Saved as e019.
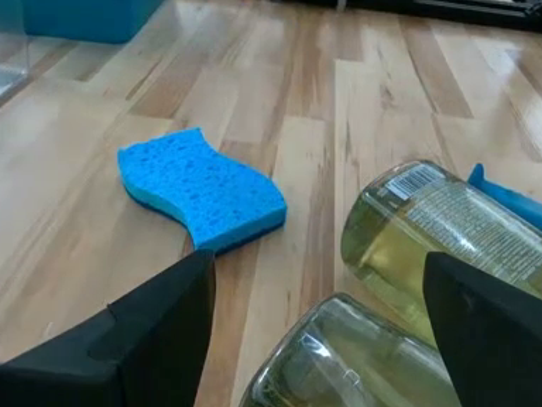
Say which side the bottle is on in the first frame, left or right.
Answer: Right.
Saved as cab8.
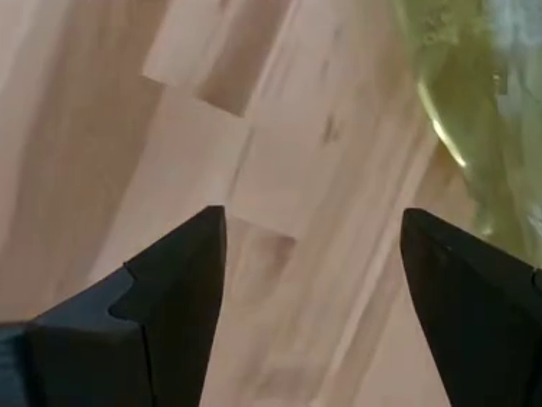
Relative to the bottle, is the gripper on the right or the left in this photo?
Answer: Left.
